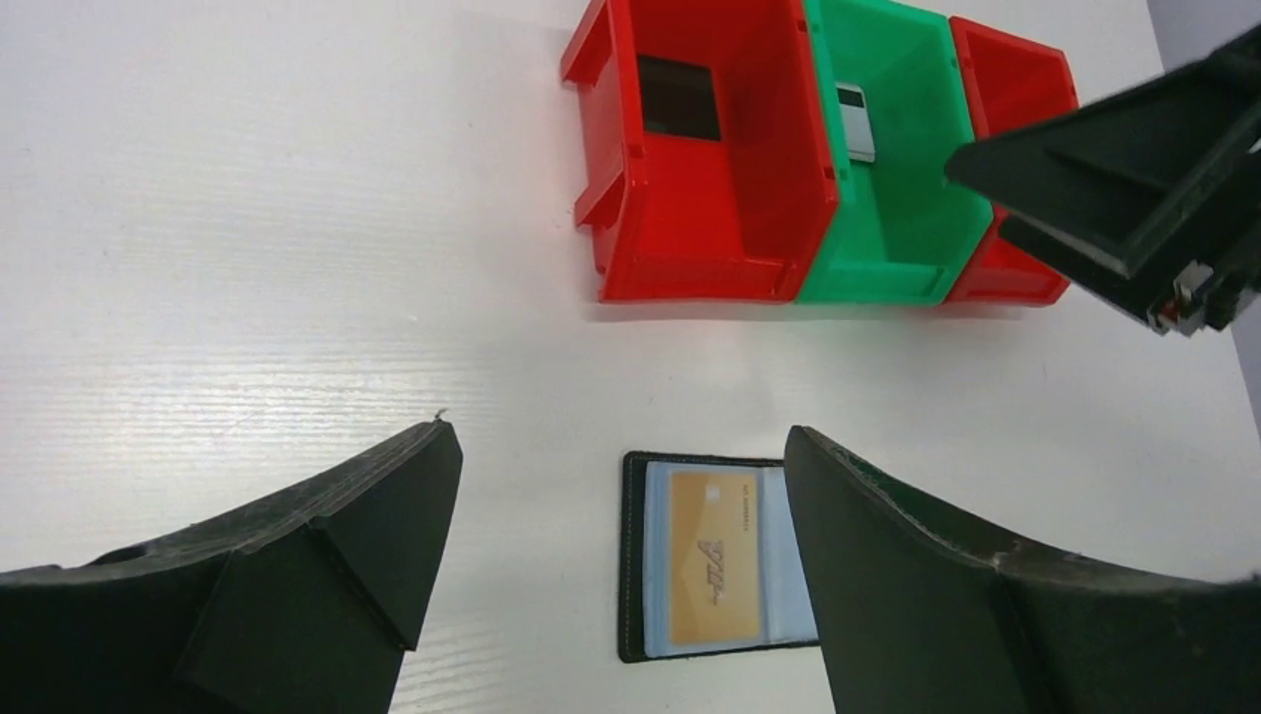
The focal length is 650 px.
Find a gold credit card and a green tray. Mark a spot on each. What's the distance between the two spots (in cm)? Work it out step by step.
Gold credit card: pixel (716, 594), depth ≈ 34.0 cm
Green tray: pixel (912, 222), depth ≈ 42.0 cm
Difference across the image ≈ 25.5 cm
Depth difference = 42.0 - 34.0 = 8.0 cm
Straight-line distance = √(difference across the image² + depth difference²) = √(25.5² + 8.0²) = 26.7 cm
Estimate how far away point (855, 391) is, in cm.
41.9
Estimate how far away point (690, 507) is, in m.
0.343
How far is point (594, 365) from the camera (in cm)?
34.7
